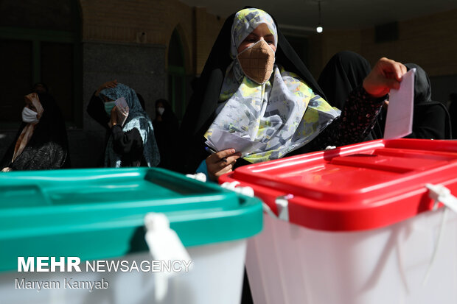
The true width of the patterned headscarf seen at (268,101) is 0.55m.
In the real world, the longest dimension of the white ballot paper seen at (401,108) is about 0.21m.
Seen from the camera, of the woman wearing blue headscarf seen at (128,130) and the black shirt sleeve seen at (350,121) the further one is the woman wearing blue headscarf.
The 3D distance between the patterned headscarf seen at (268,101) and the white ballot paper seen at (401,108) comes to 0.69m.
